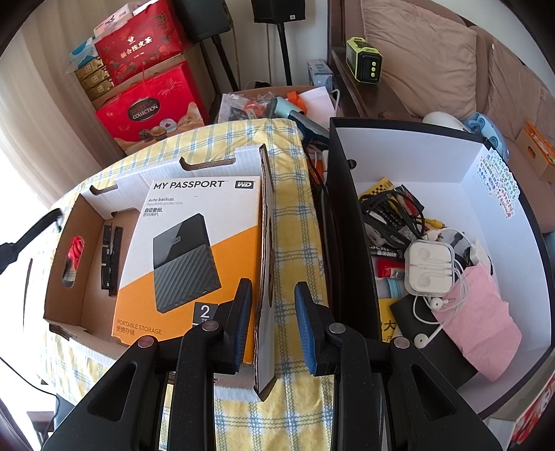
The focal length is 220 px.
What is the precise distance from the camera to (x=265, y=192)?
0.166 metres

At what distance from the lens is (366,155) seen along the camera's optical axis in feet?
0.879

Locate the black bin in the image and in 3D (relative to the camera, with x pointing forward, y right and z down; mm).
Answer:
(351, 243), at (180, 65, 15)

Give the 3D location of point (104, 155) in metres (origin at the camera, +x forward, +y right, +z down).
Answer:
(0.554, -0.615, -0.256)

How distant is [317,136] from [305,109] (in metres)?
0.145

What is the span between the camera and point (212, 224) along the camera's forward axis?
0.151 m

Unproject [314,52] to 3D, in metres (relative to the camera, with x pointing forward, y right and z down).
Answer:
(0.727, 0.171, -0.778)

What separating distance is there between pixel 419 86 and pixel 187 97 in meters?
0.729

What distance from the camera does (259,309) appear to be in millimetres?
115

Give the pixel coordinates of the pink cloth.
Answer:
(474, 313)

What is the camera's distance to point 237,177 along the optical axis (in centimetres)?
17.5

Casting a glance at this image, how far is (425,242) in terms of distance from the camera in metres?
0.201

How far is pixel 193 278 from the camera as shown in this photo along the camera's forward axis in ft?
0.422

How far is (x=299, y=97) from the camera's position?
599 millimetres

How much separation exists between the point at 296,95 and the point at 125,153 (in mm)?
669

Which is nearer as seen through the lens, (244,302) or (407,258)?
(244,302)

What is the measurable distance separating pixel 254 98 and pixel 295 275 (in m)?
0.620

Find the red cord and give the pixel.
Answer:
(76, 247)

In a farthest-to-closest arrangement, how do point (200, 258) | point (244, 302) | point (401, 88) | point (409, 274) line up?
point (401, 88)
point (409, 274)
point (200, 258)
point (244, 302)

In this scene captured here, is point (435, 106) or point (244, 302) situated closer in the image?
point (244, 302)
